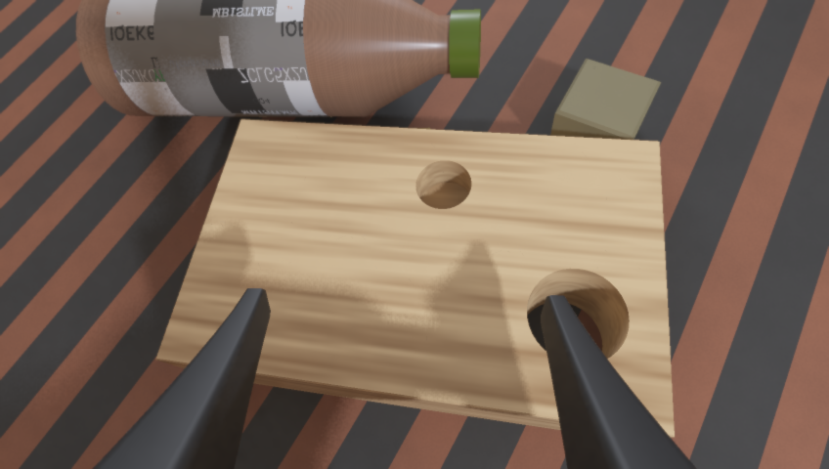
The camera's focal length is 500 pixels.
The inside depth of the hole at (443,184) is 17 millimeters.
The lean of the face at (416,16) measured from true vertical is 61°.
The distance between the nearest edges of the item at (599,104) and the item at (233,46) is 41 millimeters.
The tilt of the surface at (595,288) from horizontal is 90°.
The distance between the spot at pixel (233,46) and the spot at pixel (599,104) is 160 millimeters.
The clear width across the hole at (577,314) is 33 millimeters.
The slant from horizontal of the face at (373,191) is 0°.
